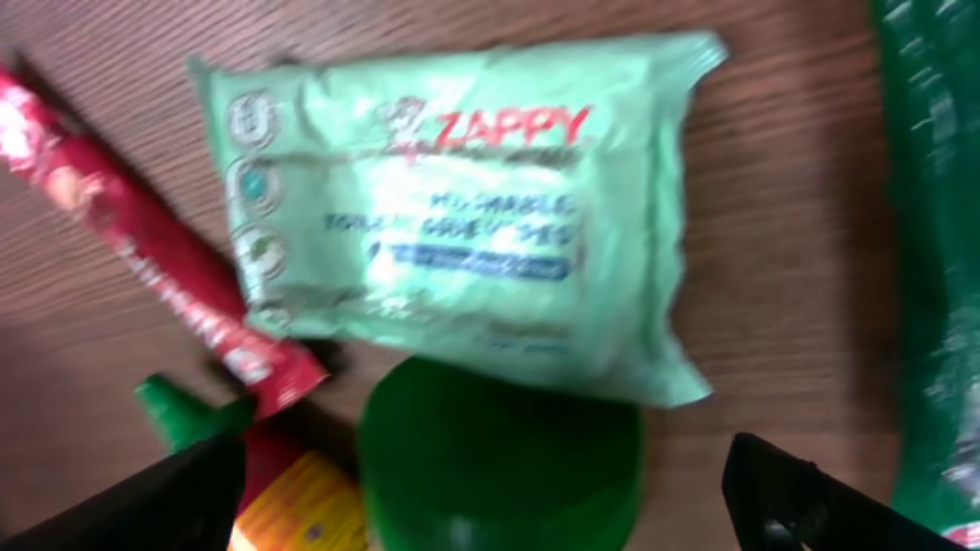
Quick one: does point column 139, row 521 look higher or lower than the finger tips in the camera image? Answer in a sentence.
Point column 139, row 521 is lower in the camera image.
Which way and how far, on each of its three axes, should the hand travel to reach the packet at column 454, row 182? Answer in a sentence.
The end effector reaches the packet at column 454, row 182 with its fingertips after moving 0.7 cm to the left, 4.5 cm up and 3.2 cm forward.
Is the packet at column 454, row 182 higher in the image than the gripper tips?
Yes.
